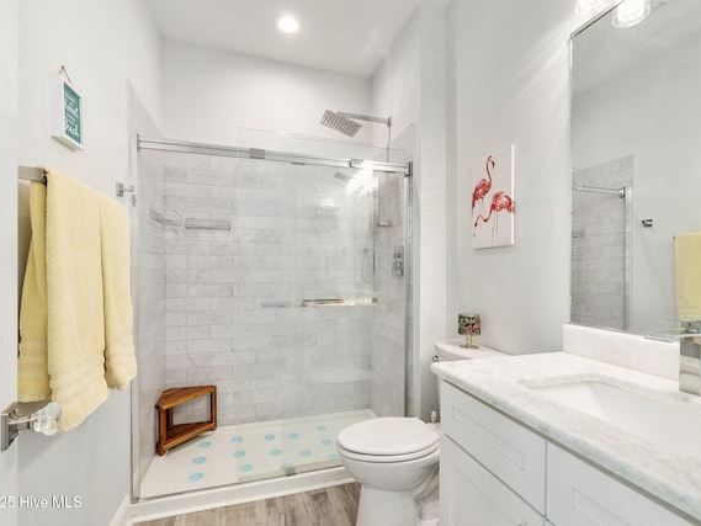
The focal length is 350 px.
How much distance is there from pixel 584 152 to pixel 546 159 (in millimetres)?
180

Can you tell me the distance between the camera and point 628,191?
1119 mm

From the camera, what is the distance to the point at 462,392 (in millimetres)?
1012

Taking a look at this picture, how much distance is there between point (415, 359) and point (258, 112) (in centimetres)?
225

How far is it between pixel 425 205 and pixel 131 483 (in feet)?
7.30

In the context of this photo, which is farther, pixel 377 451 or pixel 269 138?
pixel 269 138

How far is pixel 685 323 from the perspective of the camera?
2.81 ft

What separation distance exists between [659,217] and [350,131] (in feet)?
7.69

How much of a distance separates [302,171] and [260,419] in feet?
6.00

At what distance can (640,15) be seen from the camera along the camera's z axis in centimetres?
111

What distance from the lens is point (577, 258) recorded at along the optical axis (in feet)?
4.26

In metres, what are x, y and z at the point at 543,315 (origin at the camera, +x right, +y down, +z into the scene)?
(0.84, 0.23, 1.46)

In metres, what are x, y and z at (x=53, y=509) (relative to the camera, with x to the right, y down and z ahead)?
(-0.93, 0.77, 1.12)

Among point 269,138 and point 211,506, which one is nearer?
point 211,506

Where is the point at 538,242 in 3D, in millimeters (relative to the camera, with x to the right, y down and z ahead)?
(833, -93, 1487)

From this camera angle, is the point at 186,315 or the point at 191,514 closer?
the point at 191,514

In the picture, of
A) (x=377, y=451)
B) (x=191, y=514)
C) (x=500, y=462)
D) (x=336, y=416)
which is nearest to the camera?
(x=500, y=462)

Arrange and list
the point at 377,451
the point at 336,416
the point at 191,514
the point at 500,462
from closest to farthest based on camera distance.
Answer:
the point at 500,462, the point at 377,451, the point at 191,514, the point at 336,416

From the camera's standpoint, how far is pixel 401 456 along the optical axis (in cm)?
144

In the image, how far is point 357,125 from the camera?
2.89 m

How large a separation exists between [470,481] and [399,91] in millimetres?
2377

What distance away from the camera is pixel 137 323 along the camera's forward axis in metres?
1.97

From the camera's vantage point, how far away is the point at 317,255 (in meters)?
2.25
